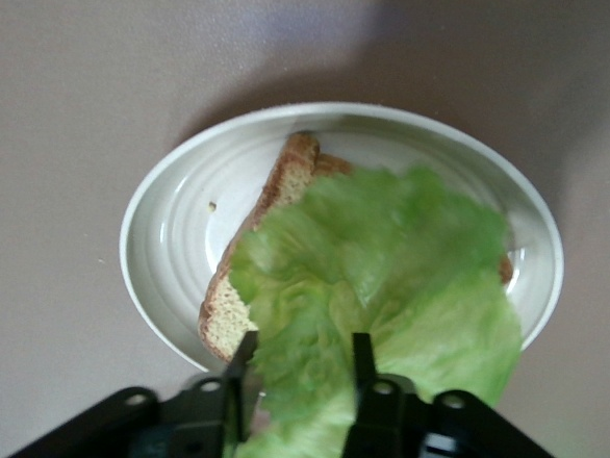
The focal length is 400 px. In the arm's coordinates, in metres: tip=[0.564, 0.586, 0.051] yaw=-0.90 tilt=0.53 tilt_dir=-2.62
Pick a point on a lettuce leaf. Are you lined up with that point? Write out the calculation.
Lettuce leaf: pixel (389, 255)
Spot straight below the gripper: (323, 257)
Gap right in the image ≈ 0.029 m
Gap up in the image ≈ 0.047 m
Image right, in the arm's axes = (cos(yaw), sin(yaw)) = (cos(-0.90), sin(-0.90)) = (0.622, -0.783)
Image up, in the arm's axes = (-sin(yaw), cos(yaw)) = (0.783, 0.622)
Move = gap right · image right + gap up · image up = 0.029 · (0.622, -0.783) + 0.047 · (0.783, 0.622) = (0.055, 0.007) m
New position = tip + move = (0.564, 0.586) + (0.055, 0.007) = (0.619, 0.593) m
Distance to move = √(0.055² + 0.007²) = 0.055 m
Lined up (within 0.02 m)? 0.055 ≥ 0.02, so no
